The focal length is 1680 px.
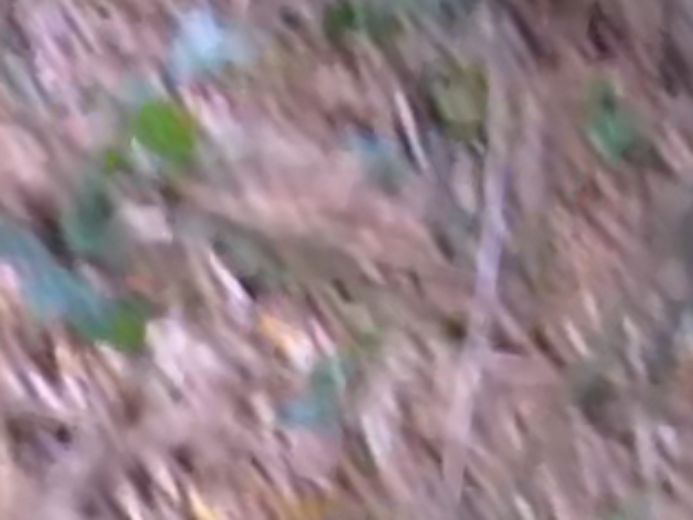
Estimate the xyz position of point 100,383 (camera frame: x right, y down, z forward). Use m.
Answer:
(-0.241, 0.123, 1.671)

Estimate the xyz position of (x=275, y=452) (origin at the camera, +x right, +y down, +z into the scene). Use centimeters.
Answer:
(-7.7, 21.2, 184.8)

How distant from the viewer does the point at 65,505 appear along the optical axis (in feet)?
4.684

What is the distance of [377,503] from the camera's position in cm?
176.8

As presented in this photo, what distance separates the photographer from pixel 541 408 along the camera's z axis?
2476 mm

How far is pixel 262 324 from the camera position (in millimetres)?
2210

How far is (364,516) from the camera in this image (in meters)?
1.746

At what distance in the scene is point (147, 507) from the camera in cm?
145.4

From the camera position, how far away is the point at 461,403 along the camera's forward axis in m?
2.531

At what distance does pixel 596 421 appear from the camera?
7.982ft

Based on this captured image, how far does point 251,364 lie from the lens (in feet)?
7.005

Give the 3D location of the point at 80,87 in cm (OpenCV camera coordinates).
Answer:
(-45.2, -29.3, 293.2)
